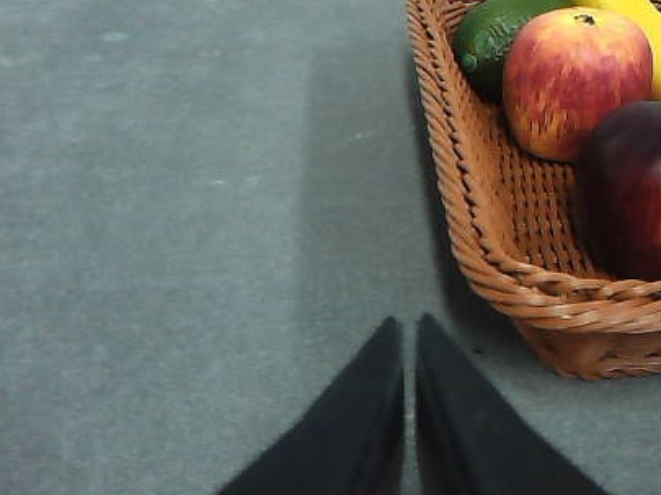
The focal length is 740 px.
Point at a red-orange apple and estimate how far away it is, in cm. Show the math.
Location: (578, 64)
Opposite edges: (509, 128), (630, 21)
Size in pixels = √((630 − 509)² + (128 − 21)²) = 162 px
True size ≈ 7.4 cm
Distance from the camera = focal length × true size ÷ size in pixels = 740 × 7.4 ÷ 162 = 33.8 cm
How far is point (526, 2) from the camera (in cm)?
40.0
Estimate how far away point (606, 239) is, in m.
0.289
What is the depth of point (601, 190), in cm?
28.7
